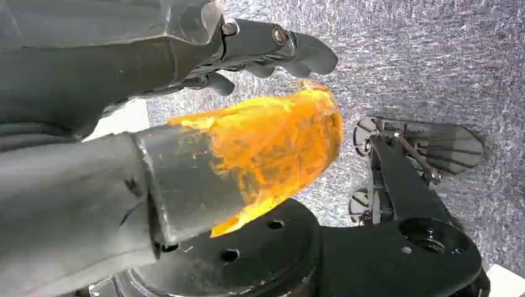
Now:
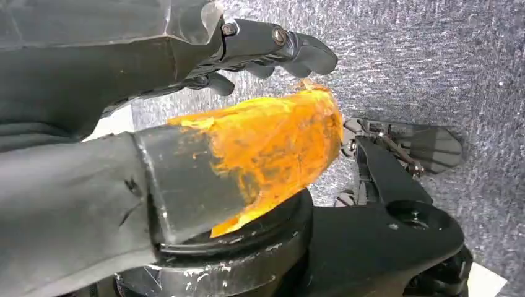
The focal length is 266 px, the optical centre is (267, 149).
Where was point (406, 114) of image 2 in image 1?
[423, 113]
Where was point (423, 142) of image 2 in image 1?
[441, 141]
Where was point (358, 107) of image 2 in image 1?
[373, 105]
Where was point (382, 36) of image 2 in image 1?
[397, 32]
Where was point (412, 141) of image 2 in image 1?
[430, 140]
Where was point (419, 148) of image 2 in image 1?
[437, 148]
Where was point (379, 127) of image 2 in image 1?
[395, 125]
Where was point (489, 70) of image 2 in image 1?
[514, 65]
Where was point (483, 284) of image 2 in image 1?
[505, 286]
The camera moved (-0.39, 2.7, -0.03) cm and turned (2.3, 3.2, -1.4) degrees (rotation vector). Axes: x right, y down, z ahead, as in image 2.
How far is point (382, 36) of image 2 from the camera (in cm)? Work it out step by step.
In image 1: (397, 32)
Lens distortion: small
Corrected for the turn = (397, 32) rotated by (-2.3, -3.2, 1.4) degrees = (380, 50)
Shift in y = 50 - 36 = 14 px
Pixels from centre = 50 - 149 = -99 px
Depth = (focal length × move down - pixels from centre × move ahead) / shift = (266 × 2.7 - (-99) × (-0.03)) / 14 = (718.2 - 2.97) / 14 = 715.23 / 14 = 51.1 cm
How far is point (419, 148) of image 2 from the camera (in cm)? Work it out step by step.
In image 1: (437, 148)
Lens distortion: small
Corrected for the turn = (437, 148) rotated by (-2.3, -3.2, 1.4) degrees = (417, 162)
Shift in y = 162 - 148 = 14 px
Pixels from centre = 162 - 149 = 13 px
Depth = (focal length × move down - pixels from centre × move ahead) / shift = (266 × 2.7 - 13 × (-0.03)) / 14 = (718.2 - (-0.39)) / 14 = 718.59 / 14 = 51.3 cm
